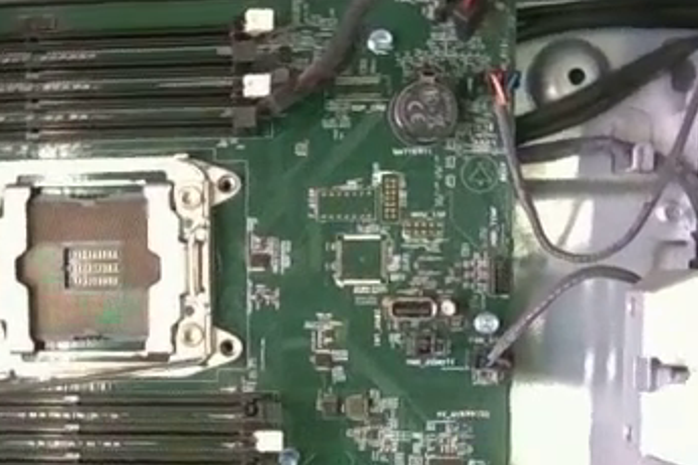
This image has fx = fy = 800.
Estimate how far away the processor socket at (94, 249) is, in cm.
27.9
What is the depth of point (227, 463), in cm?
27.8
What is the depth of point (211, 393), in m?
0.280
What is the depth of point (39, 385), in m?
0.285
